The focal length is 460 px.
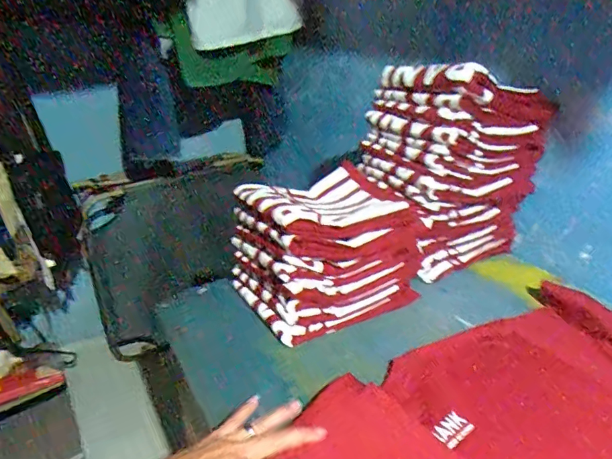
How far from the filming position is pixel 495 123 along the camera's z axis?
773mm

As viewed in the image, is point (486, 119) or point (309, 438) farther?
point (486, 119)

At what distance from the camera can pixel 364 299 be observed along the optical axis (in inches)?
29.86

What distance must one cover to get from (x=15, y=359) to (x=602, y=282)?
1.435 metres

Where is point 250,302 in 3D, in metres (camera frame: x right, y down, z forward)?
(-0.095, 0.124, 0.788)

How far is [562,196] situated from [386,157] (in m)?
0.340

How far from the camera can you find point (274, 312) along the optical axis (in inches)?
28.77

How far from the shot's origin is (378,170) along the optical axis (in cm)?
87.2

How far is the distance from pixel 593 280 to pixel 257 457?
27.86 inches

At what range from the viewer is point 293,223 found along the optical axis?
64.1cm

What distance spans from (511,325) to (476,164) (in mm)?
271

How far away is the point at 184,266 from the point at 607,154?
0.797 metres

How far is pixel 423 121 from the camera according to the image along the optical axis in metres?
0.786

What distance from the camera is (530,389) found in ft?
2.055

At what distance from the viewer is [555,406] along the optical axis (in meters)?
0.605

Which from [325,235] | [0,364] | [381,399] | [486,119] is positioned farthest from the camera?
[0,364]

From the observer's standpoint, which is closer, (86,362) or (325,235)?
(325,235)

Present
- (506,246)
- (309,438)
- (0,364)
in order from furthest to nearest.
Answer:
(0,364) > (506,246) > (309,438)

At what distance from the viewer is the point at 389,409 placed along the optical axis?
1.867 ft

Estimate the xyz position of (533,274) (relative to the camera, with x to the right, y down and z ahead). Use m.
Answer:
(0.435, 0.085, 0.880)

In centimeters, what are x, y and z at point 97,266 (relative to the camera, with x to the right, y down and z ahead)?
(-60.6, 10.8, 134.1)

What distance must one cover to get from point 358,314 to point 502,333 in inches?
8.73

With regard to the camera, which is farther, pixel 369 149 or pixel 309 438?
pixel 369 149
